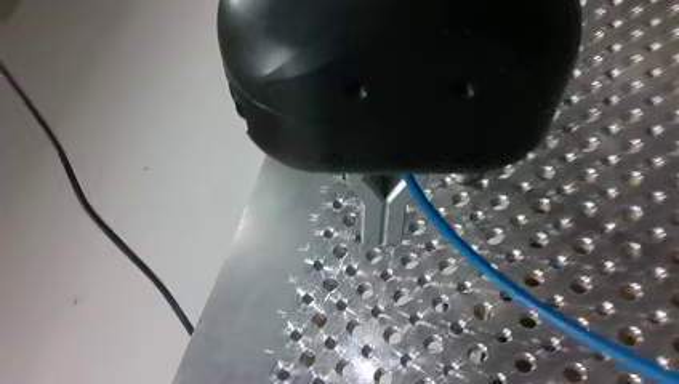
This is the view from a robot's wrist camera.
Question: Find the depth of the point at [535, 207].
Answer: The point at [535, 207] sits about 25.1 cm away.

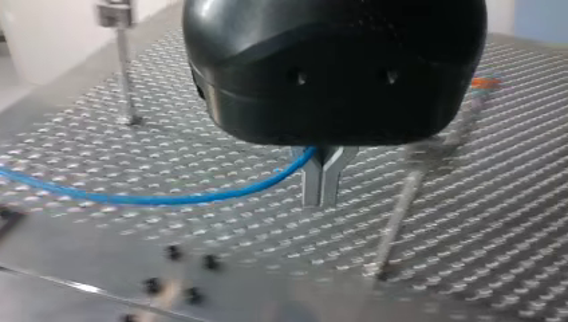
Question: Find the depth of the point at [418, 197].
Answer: The point at [418, 197] sits about 39.4 cm away.

